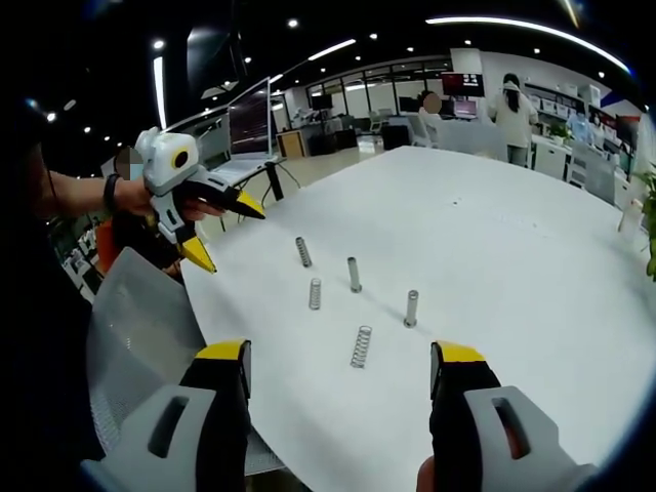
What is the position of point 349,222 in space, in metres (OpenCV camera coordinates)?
(0.029, -0.062, 0.487)

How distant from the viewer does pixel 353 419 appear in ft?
0.56

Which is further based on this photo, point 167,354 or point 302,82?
point 302,82

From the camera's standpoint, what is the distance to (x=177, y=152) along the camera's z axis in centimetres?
18.4

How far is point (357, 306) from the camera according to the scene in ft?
0.97

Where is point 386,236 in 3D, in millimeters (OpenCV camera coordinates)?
(99, -28, 417)

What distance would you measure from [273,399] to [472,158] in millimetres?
1086

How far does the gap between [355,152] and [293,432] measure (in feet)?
16.15

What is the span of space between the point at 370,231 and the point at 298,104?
20.519ft

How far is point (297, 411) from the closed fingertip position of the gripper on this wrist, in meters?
0.14

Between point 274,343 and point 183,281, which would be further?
point 183,281

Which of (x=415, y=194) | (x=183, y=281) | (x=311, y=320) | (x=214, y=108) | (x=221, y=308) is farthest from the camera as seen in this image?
(x=214, y=108)

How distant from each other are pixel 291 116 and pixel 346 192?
572.6 centimetres

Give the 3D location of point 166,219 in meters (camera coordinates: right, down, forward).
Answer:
(-0.203, -0.037, 0.200)

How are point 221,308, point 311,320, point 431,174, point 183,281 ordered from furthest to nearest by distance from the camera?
point 431,174
point 183,281
point 221,308
point 311,320

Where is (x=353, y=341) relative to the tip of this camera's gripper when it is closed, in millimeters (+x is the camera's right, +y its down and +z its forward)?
(17, 51, 127)

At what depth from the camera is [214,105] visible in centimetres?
438.6

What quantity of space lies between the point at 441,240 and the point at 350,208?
24.8 cm

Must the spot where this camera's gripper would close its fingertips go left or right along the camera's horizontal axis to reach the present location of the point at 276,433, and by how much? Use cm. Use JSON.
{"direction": "left", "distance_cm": 6.9}

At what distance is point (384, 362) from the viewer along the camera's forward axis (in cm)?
22.1

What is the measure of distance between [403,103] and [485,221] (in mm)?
5420

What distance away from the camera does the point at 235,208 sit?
0.27 meters

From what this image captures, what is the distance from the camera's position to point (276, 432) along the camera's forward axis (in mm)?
167

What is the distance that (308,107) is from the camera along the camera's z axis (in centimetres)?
502.9

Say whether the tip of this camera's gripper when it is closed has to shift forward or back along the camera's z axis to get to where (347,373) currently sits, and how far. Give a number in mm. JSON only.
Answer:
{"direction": "forward", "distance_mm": 93}

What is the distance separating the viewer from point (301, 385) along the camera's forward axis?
8.41 inches

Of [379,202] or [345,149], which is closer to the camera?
[379,202]
